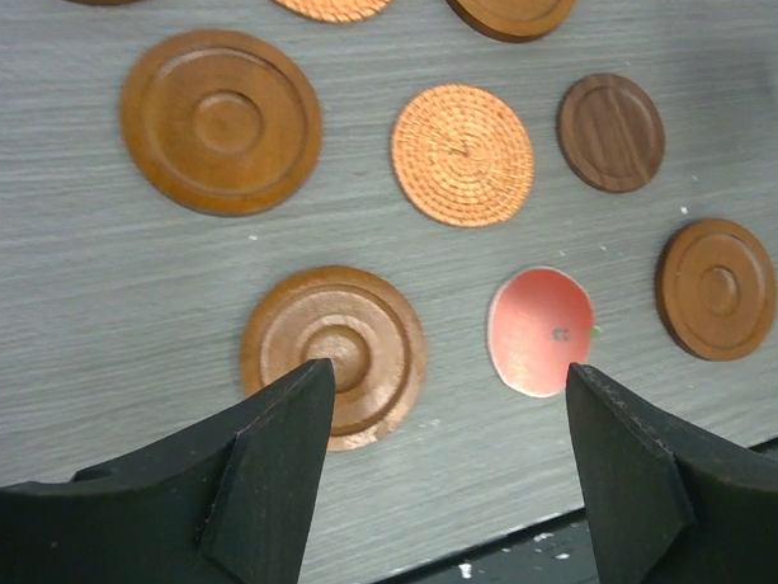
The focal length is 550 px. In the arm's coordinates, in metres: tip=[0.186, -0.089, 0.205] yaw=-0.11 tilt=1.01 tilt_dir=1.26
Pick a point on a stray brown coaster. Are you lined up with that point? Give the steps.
Stray brown coaster: pixel (333, 314)
Where the gripper would land if it went straight down: (352, 363)
Error right in the picture: about -0.012 m
Error up in the picture: about 0.030 m
Picture right, in the arm's axes = (cos(yaw), sin(yaw)) = (cos(-0.11), sin(-0.11)) = (0.994, -0.110)
Picture up, in the arm's axes = (-sin(yaw), cos(yaw)) = (0.110, 0.994)
Move = error right * picture right + error up * picture up = -0.012 * (0.994, -0.110) + 0.030 * (0.110, 0.994) = (-0.009, 0.031) m
Target = tip + move = (0.186, -0.089) + (-0.009, 0.031) = (0.177, -0.058) m
Length of the move = sqrt((-0.009)^2 + 0.031^2) = 0.032 m
Lined up (within 0.02 m)? 0.032 >= 0.02, so no
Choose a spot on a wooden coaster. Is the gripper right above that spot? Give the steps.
Wooden coaster: pixel (221, 109)
Where the gripper would land if it went straight down: (352, 363)
Error right in the picture: about -0.081 m
Error up in the picture: about 0.147 m
Picture right, in the arm's axes = (cos(yaw), sin(yaw)) = (cos(-0.11), sin(-0.11)) = (0.994, -0.110)
Picture up, in the arm's axes = (-sin(yaw), cos(yaw)) = (0.110, 0.994)
Move = error right * picture right + error up * picture up = -0.081 * (0.994, -0.110) + 0.147 * (0.110, 0.994) = (-0.064, 0.155) m
Target = tip + move = (0.186, -0.089) + (-0.064, 0.155) = (0.122, 0.066) m
Length of the move = sqrt((-0.064)^2 + 0.155^2) = 0.168 m
Lined up (within 0.02 m)? 0.168 >= 0.02, so no
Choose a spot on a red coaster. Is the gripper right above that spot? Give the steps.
Red coaster: pixel (542, 320)
Where the gripper would land if it went straight down: (352, 363)
Error right in the picture: about 0.129 m
Error up in the picture: about 0.029 m
Picture right, in the arm's axes = (cos(yaw), sin(yaw)) = (cos(-0.11), sin(-0.11)) = (0.994, -0.110)
Picture up, in the arm's axes = (-sin(yaw), cos(yaw)) = (0.110, 0.994)
Move = error right * picture right + error up * picture up = 0.129 * (0.994, -0.110) + 0.029 * (0.110, 0.994) = (0.131, 0.015) m
Target = tip + move = (0.186, -0.089) + (0.131, 0.015) = (0.317, -0.074) m
Length of the move = sqrt(0.131^2 + 0.015^2) = 0.132 m
Lined up (within 0.02 m)? 0.132 >= 0.02, so no
